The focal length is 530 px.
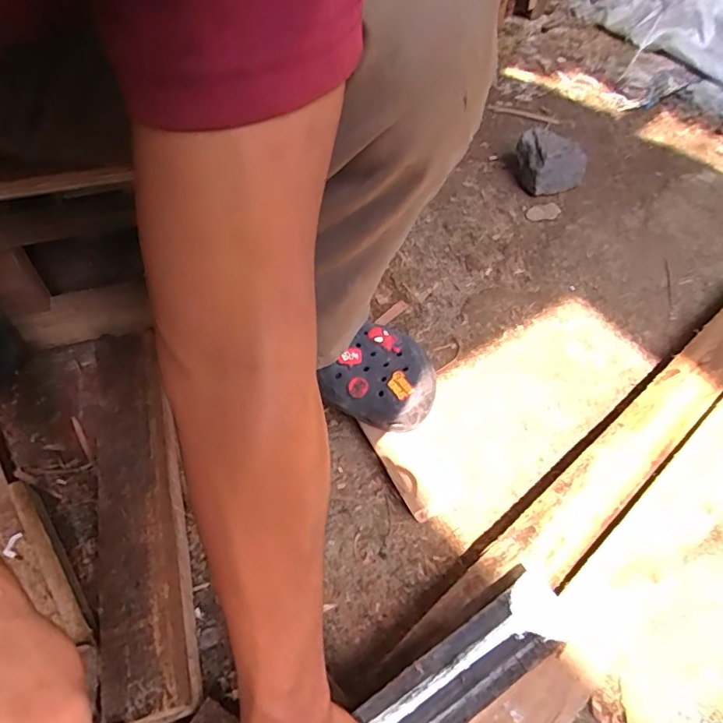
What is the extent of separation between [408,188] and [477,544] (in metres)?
0.393

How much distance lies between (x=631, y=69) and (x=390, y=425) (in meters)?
1.014

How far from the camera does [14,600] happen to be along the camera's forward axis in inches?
10.15

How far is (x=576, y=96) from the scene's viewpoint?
105.9cm

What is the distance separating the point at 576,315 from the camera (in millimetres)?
718

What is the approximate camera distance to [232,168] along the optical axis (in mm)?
177

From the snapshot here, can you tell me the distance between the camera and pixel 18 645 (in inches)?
9.64

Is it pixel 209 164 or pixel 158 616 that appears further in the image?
pixel 158 616

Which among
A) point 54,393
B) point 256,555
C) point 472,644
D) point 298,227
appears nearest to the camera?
point 298,227

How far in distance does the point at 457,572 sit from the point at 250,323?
413 mm

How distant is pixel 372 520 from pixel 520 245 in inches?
18.89

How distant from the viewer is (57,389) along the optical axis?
0.653m

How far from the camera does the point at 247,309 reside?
0.669ft

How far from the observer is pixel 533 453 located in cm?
60.3

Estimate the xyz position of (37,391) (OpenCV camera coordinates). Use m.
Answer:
(-0.400, 0.037, 0.654)

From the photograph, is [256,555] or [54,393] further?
[54,393]

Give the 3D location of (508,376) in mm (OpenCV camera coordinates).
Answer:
(183, 19, 661)

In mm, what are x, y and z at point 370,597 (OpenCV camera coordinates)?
(9, 231, 519)

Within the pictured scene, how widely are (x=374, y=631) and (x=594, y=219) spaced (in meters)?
0.681

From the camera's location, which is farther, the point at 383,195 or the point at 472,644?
the point at 472,644

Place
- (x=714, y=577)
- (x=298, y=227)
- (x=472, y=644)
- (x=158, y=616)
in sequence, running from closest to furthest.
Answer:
(x=298, y=227) → (x=472, y=644) → (x=158, y=616) → (x=714, y=577)

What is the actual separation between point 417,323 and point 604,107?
64.4 centimetres

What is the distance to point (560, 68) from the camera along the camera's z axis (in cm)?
112.0
